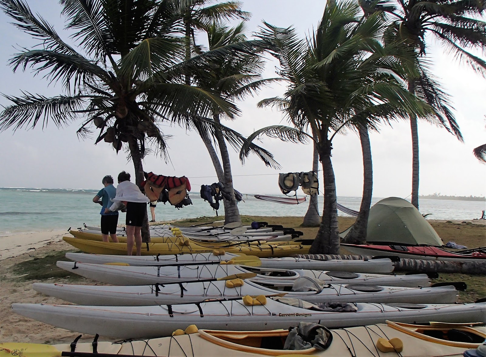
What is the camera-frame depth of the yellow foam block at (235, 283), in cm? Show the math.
Edge pixels: (225, 284), (243, 281)
Physical size across the line of sight ≈ 25.0 cm
Size in the image = √((243 − 225)² + (284 − 281)²) = 18 px
Focal length ≈ 300 px
Depth = focal length × physical size ÷ size in the image = 300 × 25.0 ÷ 18 = 416.7 cm
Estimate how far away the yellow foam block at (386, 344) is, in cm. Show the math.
Edge pixels: (376, 346), (393, 346)
Physical size across the line of sight ≈ 15.4 cm
Size in the image = 393 − 376 = 17 px
Depth = focal length × physical size ÷ size in the image = 300 × 15.4 ÷ 17 = 271.8 cm
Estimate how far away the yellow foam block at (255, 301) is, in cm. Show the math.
Edge pixels: (242, 300), (266, 300)
Physical size across the line of sight ≈ 27.4 cm
Size in the image = 266 − 242 = 24 px
Depth = focal length × physical size ÷ size in the image = 300 × 27.4 ÷ 24 = 342.5 cm
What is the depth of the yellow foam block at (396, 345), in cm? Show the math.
Edge pixels: (392, 338), (401, 351)
Physical size across the line of sight ≈ 14.5 cm
Size in the image = √((401 − 392)² + (351 − 338)²) = 16 px
Depth = focal length × physical size ÷ size in the image = 300 × 14.5 ÷ 16 = 271.9 cm
